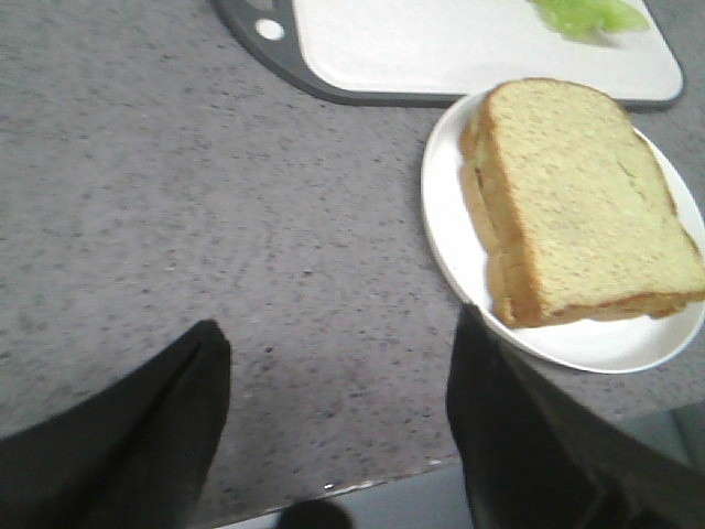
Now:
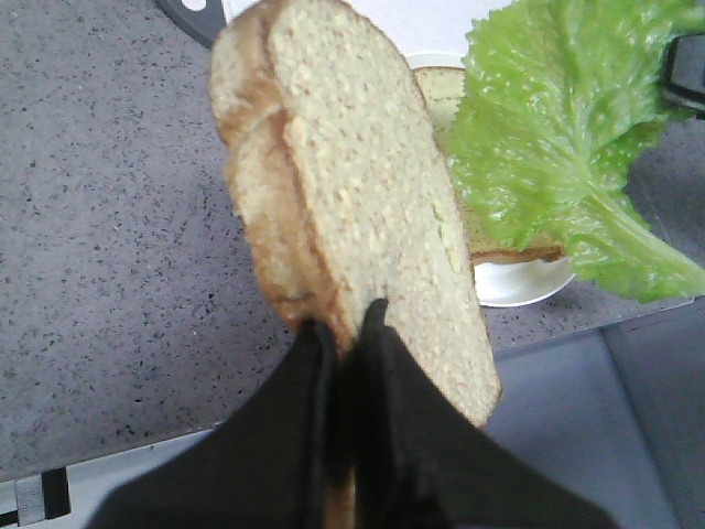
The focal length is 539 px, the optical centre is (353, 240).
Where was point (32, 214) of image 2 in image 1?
[80, 250]
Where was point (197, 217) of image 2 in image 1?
[259, 258]
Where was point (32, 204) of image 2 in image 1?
[81, 240]
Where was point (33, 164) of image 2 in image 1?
[87, 196]
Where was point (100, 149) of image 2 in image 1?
[160, 181]
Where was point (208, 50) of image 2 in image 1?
[286, 83]
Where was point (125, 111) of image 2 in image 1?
[190, 142]
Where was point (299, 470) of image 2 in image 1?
on the gripper
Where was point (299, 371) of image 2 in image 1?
on the gripper
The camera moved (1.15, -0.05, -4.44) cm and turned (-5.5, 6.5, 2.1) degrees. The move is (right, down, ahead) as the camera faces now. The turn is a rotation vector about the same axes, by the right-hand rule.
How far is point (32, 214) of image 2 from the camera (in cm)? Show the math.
Match in image 1: (80, 250)
Lens distortion: small
With the camera's turn undone = (80, 250) rotated by (5.5, -6.5, -2.1) degrees = (-3, 209)
Disparity in x = -3 − 32 = -35 px
Pixels from centre = -3 − 353 = -356 px
Depth = (focal length × move right − pixels from centre × move ahead) / disparity = (539 × 1.15 − (-356) × (-4.44)) / (-35) = (619.85 − 1580.64) / (-35) = -960.79 / (-35) = 27.5 cm
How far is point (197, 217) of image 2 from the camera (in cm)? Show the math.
Match in image 1: (259, 258)
Lens distortion: small
With the camera's turn undone = (259, 258) rotated by (5.5, -6.5, -2.1) degrees = (194, 211)
Disparity in y = 211 − 217 = -6 px, too small to triangulate
Depth ≈ 29.6 cm
